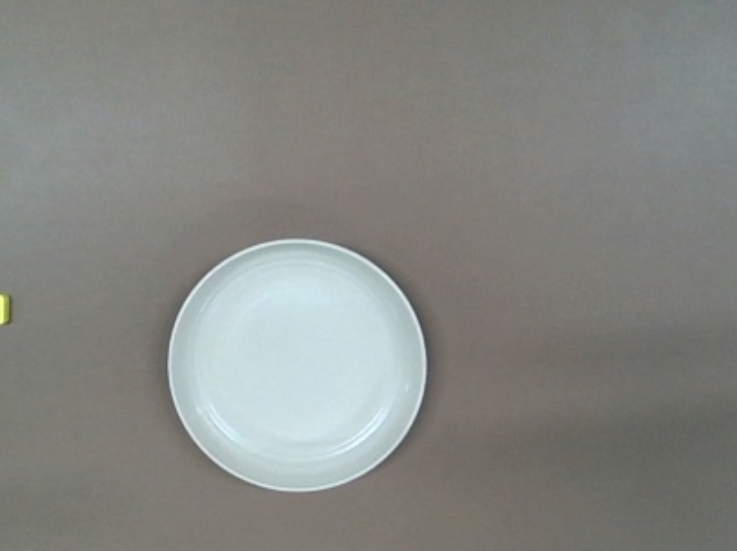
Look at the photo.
<question>How wide does the plate @ (295, 348) measure? (in inches)</question>
<answer>8 in</answer>
